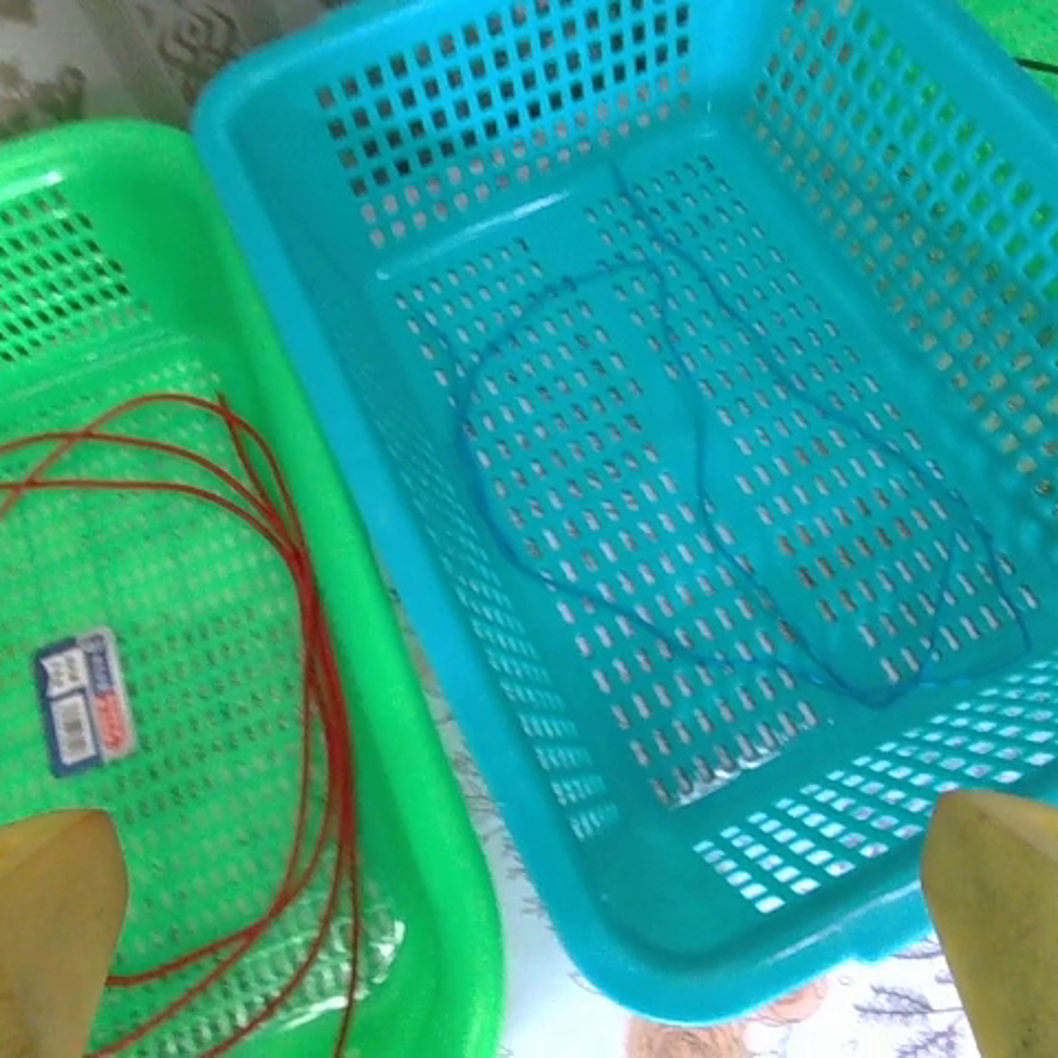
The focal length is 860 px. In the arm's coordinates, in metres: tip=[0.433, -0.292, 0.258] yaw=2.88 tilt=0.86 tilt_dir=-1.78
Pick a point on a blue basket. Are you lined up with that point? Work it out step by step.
Blue basket: pixel (732, 340)
Going straight down, the gripper lands at: (549, 877)
Gap right in the picture ≈ 0.085 m
Gap up in the picture ≈ 0.220 m
Picture right, in the arm's axes = (cos(yaw), sin(yaw)) = (cos(2.88), sin(2.88)) = (-0.966, 0.259)
Picture up, in the arm's axes = (-sin(yaw), cos(yaw)) = (-0.259, -0.966)
Move = gap right × picture right + gap up × picture up = 0.085 × (-0.966, 0.259) + 0.220 × (-0.259, -0.966) = (-0.139, -0.191) m
Goal = tip + move = (0.433, -0.292) + (-0.139, -0.191) = (0.294, -0.483) m
Distance to move = √((-0.139)² + (-0.191)²) = 0.236 m
Lined up (within 0.02 m)? 0.236 ≥ 0.02, so no
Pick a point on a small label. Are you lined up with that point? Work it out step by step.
Small label: pixel (82, 695)
Going straight down, the gripper lands at: (549, 877)
Gap right in the picture ≈ -0.188 m
Gap up in the picture ≈ 0.071 m
Picture right, in the arm's axes = (cos(yaw), sin(yaw)) = (cos(2.88), sin(2.88)) = (-0.966, 0.259)
Picture up, in the arm's axes = (-sin(yaw), cos(yaw)) = (-0.259, -0.966)
Move = gap right × picture right + gap up × picture up = -0.188 × (-0.966, 0.259) + 0.071 × (-0.259, -0.966) = (0.163, -0.117) m
Goal = tip + move = (0.433, -0.292) + (0.163, -0.117) = (0.596, -0.409) m
Distance to move = √(0.163² + (-0.117)²) = 0.201 m
Lined up (within 0.02 m)? 0.201 ≥ 0.02, so no
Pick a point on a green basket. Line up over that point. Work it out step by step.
Green basket: pixel (51, 276)
Going straight down, the gripper lands at: (549, 877)
Gap right in the picture ≈ -0.206 m
Gap up in the picture ≈ 0.239 m
Picture right, in the arm's axes = (cos(yaw), sin(yaw)) = (cos(2.88), sin(2.88)) = (-0.966, 0.259)
Picture up, in the arm's axes = (-sin(yaw), cos(yaw)) = (-0.259, -0.966)
Move = gap right × picture right + gap up × picture up = -0.206 × (-0.966, 0.259) + 0.239 × (-0.259, -0.966) = (0.137, -0.284) m
Goal = tip + move = (0.433, -0.292) + (0.137, -0.284) = (0.570, -0.576) m
Distance to move = √(0.137² + (-0.284)²) = 0.315 m
Lined up already (within 0.02 m)? 0.315 ≥ 0.02, so no
